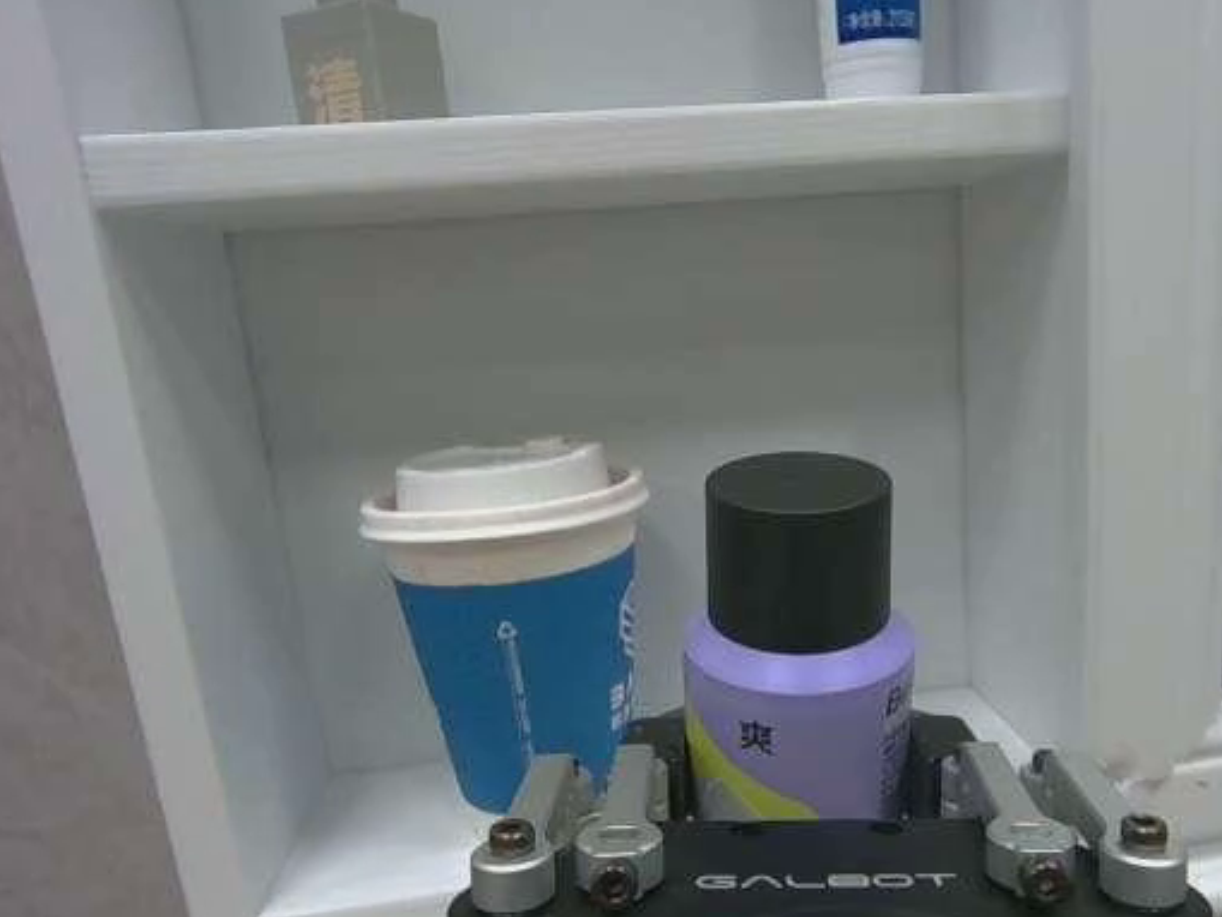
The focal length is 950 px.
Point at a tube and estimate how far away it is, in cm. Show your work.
Position in the image: (867, 6)
Opposite edges: (820, 16), (921, 13)
Apparent size = sqrt((921 - 820)**2 + (16 - 13)**2) = 101 px
Physical size ~ 3.1 cm
Distance from the camera = focal length * physical size / apparent size = 950 * 3.1 / 101 = 29.2 cm
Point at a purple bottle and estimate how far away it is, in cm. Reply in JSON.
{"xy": [795, 656], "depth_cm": 17.1}
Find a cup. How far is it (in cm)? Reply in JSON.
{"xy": [507, 618], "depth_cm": 27.1}
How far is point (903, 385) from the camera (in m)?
0.363
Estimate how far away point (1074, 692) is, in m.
0.291
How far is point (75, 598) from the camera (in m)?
0.334
